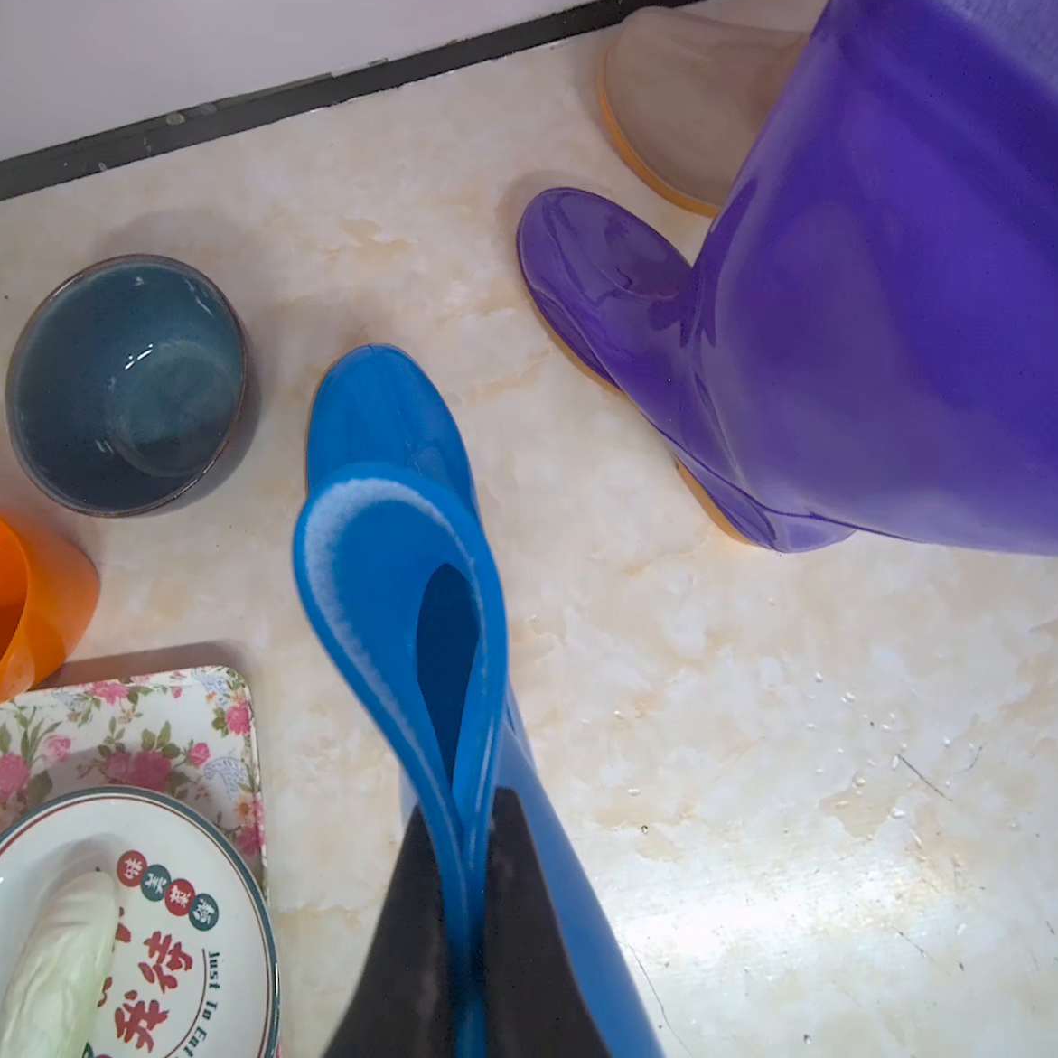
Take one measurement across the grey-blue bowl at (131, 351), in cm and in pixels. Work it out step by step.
Actual size: about 14.1 cm
Edges: (32, 479), (220, 291)
Apparent size = sqrt((220 - 32)^2 + (479 - 291)^2) = 266 px
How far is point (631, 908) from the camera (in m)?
0.339
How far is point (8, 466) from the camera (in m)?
0.404
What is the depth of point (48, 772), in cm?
37.2
